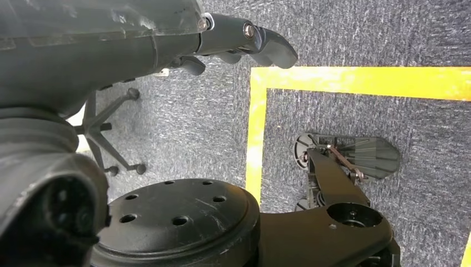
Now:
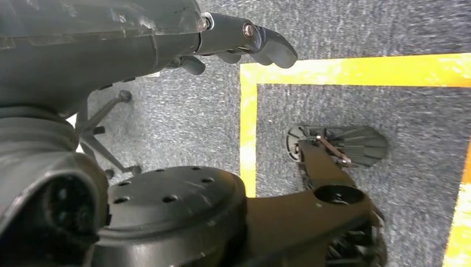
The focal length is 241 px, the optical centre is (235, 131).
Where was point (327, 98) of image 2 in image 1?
[339, 106]
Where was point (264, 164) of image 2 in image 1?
[271, 170]
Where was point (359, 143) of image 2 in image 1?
[370, 154]
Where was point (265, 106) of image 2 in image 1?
[274, 111]
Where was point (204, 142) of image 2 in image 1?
[210, 144]
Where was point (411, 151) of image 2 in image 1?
[425, 165]
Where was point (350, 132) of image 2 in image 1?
[362, 142]
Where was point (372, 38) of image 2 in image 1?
[389, 47]
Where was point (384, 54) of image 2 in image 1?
[401, 64]
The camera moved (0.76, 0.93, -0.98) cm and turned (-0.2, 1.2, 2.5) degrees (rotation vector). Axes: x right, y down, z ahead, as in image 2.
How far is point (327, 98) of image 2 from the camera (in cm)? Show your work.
In image 1: (339, 106)
Lens distortion: small
With the camera's turn undone = (339, 106) rotated by (0.2, -1.2, -2.5) degrees = (332, 101)
Disparity in x = 332 − 327 = 5 px, too small to triangulate
Depth by eye ≈ 55.4 cm
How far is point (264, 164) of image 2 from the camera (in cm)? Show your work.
In image 1: (271, 170)
Lens distortion: small
With the camera's turn undone = (271, 170) rotated by (0.2, -1.2, -2.5) degrees = (267, 168)
Disparity in y = 168 − 164 = 4 px, too small to triangulate
Depth by eye ≈ 70.8 cm
